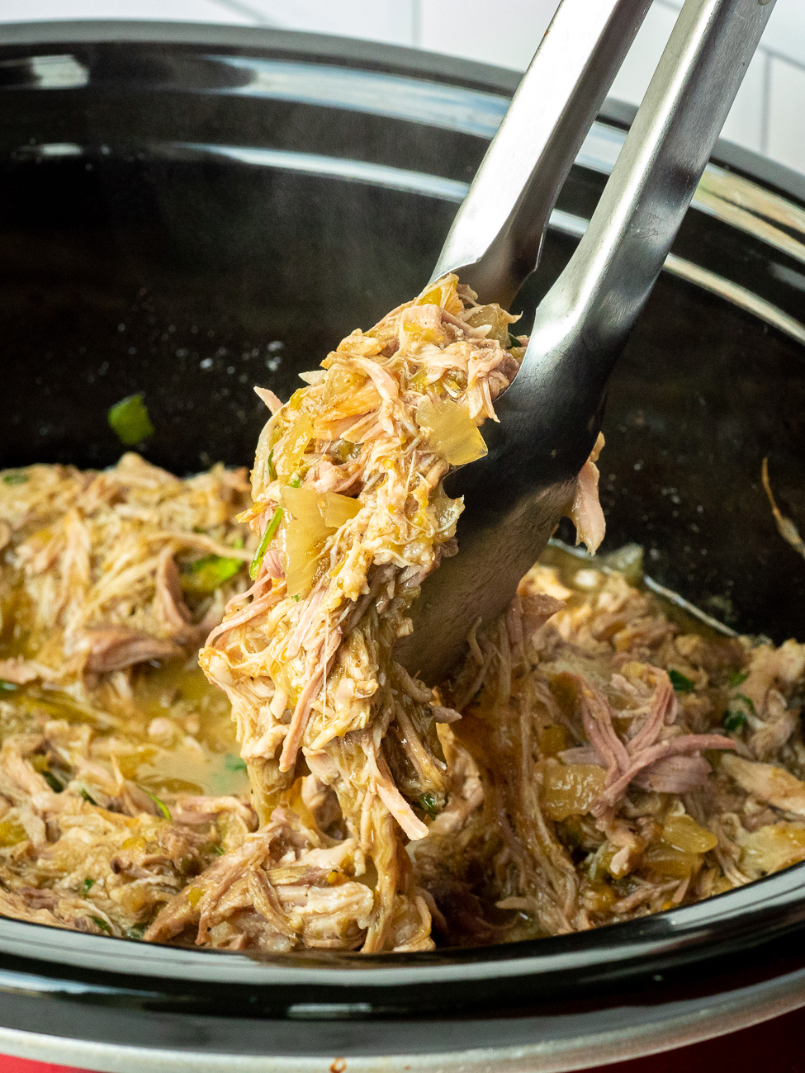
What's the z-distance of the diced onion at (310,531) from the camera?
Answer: Somewhere near 16.7 in.
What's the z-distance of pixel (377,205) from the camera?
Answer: Somewhere near 24.2 in.
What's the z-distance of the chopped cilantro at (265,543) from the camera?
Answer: Somewhere near 17.4 in.
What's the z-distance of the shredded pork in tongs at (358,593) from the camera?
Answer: Somewhere near 16.5 in.
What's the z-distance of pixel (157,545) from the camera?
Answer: Somewhere near 24.9 in.
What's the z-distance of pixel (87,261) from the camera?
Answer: Somewhere near 25.4 in.
